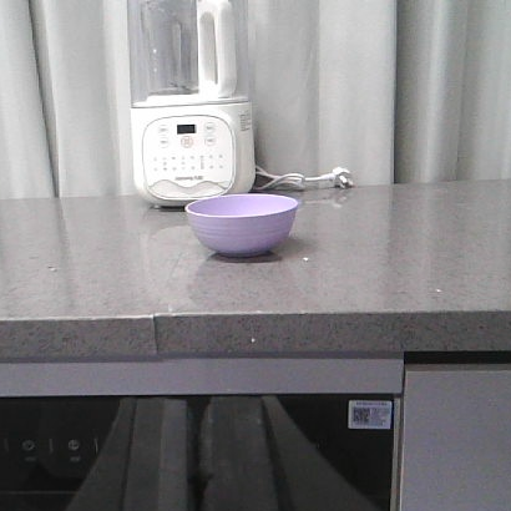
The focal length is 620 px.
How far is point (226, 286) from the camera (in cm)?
63.1
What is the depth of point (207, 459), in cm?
9.5
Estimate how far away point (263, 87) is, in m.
1.11
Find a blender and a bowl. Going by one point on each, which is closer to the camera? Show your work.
Blender: pixel (187, 106), depth ≈ 95.4 cm
Bowl: pixel (242, 226), depth ≈ 67.7 cm
Depths: 67.7 < 95.4
Closer to the camera: bowl
